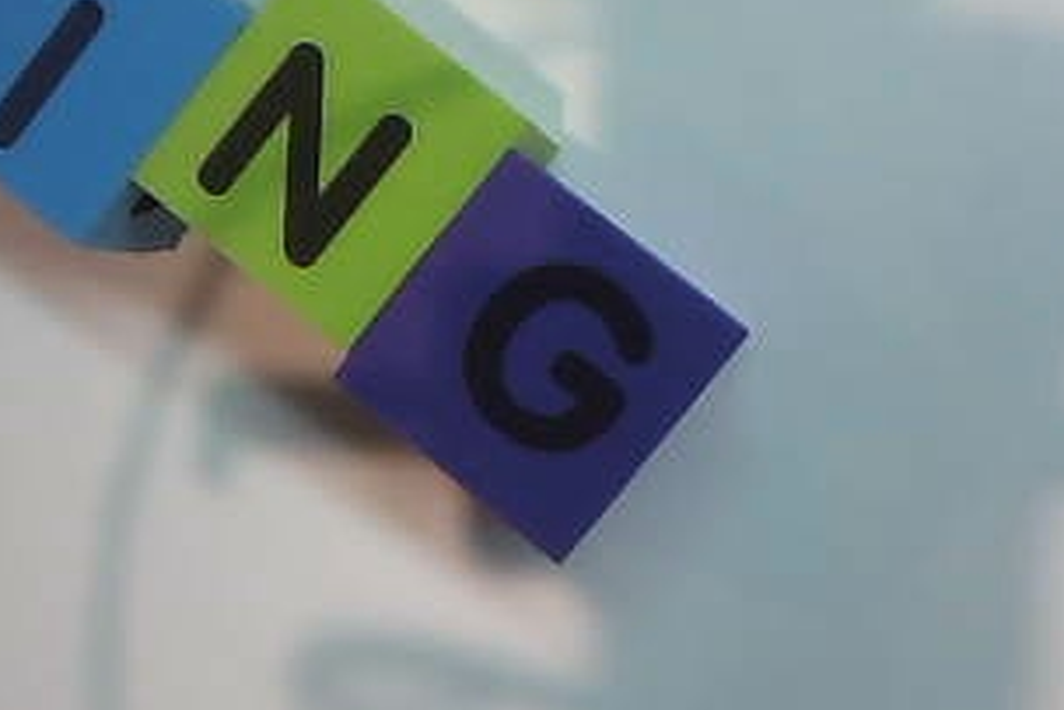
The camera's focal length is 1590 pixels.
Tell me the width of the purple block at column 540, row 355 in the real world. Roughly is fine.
5 centimeters

